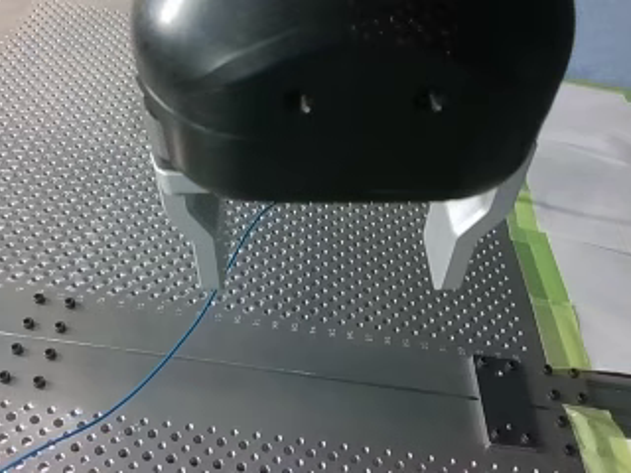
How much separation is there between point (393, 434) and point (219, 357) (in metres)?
0.179

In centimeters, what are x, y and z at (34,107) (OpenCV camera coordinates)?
(-37.5, -17.2, 78.9)

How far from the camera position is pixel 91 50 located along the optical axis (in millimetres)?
912

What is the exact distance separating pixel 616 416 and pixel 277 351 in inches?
13.99

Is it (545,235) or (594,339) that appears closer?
(594,339)

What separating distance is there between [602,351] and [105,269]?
0.551 meters

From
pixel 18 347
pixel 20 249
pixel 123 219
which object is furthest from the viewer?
pixel 123 219

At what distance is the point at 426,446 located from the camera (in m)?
0.554

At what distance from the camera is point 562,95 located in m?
1.094

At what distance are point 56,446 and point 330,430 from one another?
237 millimetres

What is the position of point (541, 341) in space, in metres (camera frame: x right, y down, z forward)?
(0.247, 0.116, 0.671)

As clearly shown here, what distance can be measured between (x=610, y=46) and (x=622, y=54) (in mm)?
28

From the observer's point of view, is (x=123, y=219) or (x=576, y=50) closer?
(x=123, y=219)

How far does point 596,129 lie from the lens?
3.428 feet

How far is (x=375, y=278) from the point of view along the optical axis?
69.0cm

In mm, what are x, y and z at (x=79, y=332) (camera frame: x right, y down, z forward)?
(-227, 92, 565)

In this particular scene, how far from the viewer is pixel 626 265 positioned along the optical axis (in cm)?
79.8

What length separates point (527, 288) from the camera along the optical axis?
72.6cm

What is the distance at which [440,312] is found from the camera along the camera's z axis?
674mm

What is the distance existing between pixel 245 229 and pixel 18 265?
0.810ft

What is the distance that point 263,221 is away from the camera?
2.367ft

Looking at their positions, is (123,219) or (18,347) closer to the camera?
(18,347)

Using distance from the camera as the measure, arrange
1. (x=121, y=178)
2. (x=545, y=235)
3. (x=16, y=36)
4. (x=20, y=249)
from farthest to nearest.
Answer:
(x=16, y=36) → (x=545, y=235) → (x=121, y=178) → (x=20, y=249)
